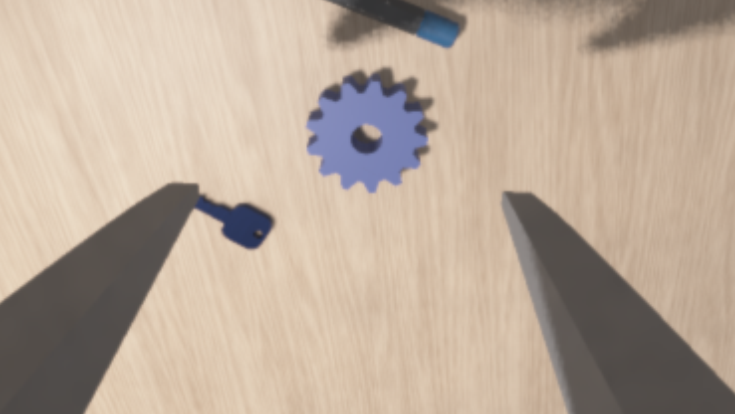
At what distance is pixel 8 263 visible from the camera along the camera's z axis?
0.833 ft

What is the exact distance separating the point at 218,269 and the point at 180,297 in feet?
0.08

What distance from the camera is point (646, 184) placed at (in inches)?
8.96

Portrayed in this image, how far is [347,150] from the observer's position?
0.21m

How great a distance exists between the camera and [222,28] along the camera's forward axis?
0.20 m

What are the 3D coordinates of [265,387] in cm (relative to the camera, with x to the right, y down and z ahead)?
(-5.1, 8.9, 29.1)

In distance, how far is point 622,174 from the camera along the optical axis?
0.23 meters

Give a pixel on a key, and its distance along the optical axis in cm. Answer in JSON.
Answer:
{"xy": [240, 221], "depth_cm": 23.6}

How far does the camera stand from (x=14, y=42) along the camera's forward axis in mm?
202

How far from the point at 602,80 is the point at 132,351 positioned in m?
0.25

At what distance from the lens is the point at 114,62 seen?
205 millimetres

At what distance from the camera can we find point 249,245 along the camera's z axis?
242 millimetres

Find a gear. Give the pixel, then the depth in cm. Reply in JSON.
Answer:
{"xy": [357, 152], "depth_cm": 21.1}

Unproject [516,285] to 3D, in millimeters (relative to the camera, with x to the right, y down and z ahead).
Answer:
(68, 35, 255)
